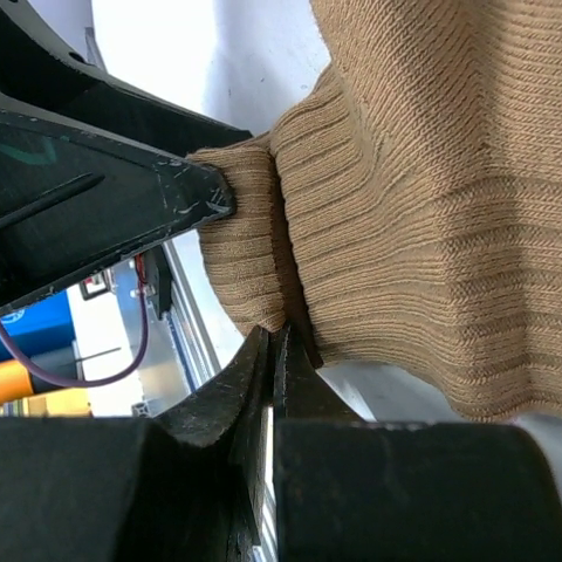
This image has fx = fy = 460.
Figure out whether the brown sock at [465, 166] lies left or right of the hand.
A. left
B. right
B. right
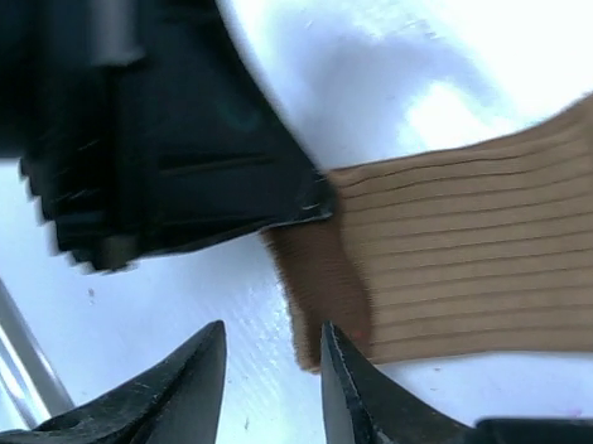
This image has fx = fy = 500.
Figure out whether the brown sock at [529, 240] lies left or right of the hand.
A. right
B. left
A. right
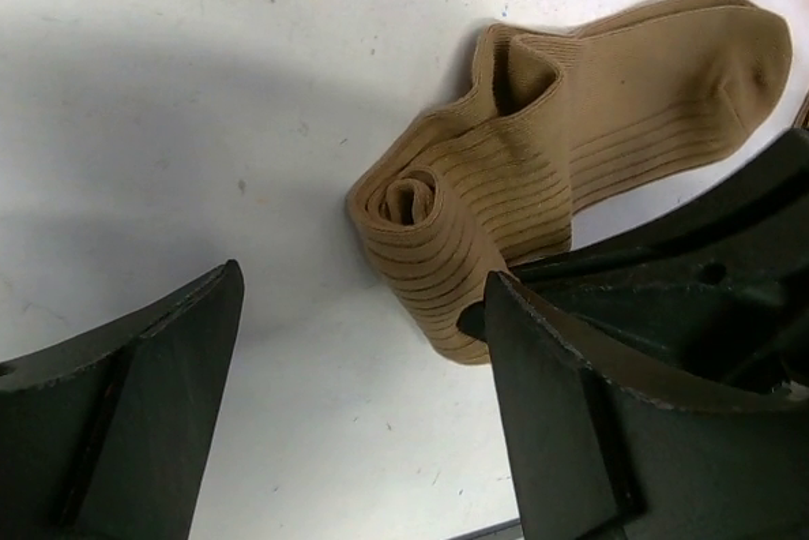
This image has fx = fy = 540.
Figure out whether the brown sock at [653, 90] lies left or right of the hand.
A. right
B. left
A. right
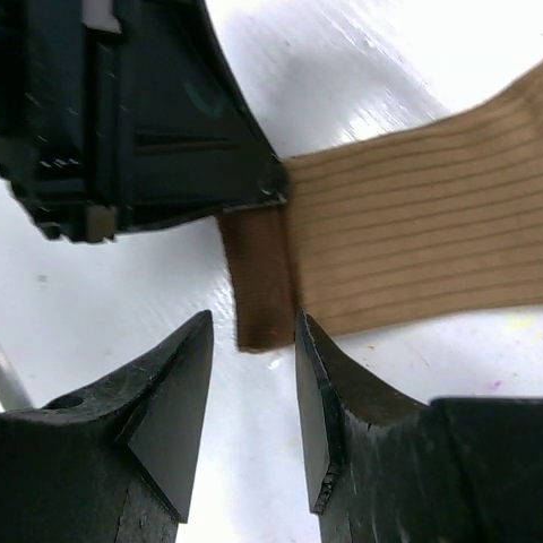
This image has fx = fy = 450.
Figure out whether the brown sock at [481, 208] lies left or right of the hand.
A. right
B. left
A. right
